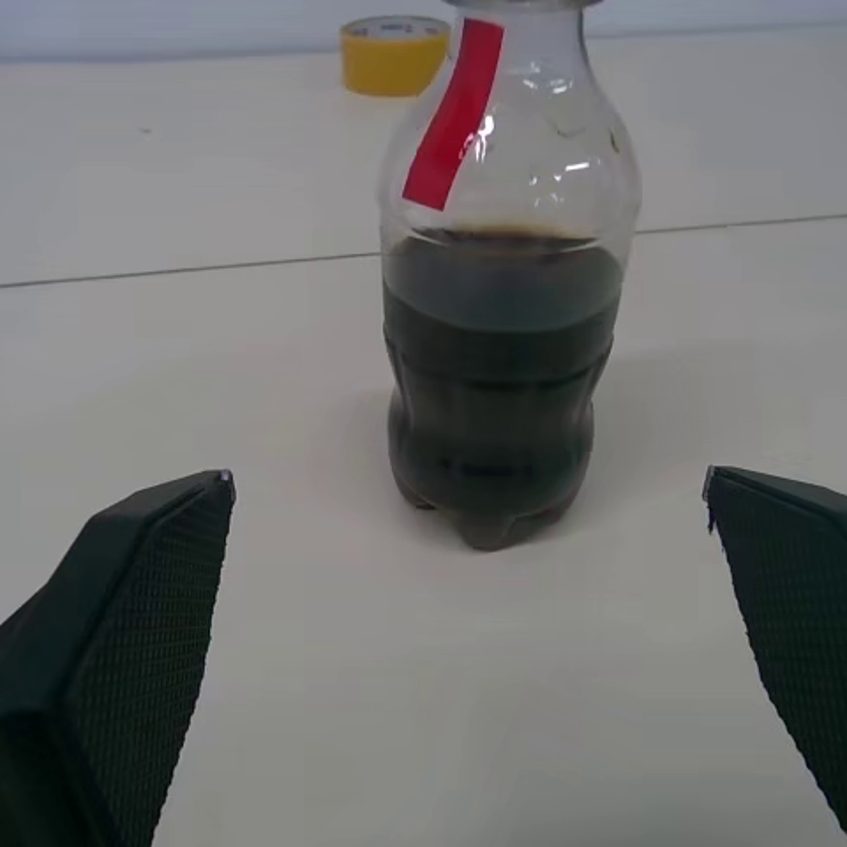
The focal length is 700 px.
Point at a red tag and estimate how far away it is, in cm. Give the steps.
Position in the image: (456, 115)
Opposite edges: (440, 107), (483, 123)
Apparent size = √((483 − 440)² + (123 − 107)²) = 46 px
Real size ≈ 1.0 cm
Depth = focal length × real size ÷ apparent size = 700 × 1.0 ÷ 46 = 15.2 cm
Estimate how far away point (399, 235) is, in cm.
16.6
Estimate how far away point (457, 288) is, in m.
0.160
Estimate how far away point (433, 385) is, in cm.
17.8
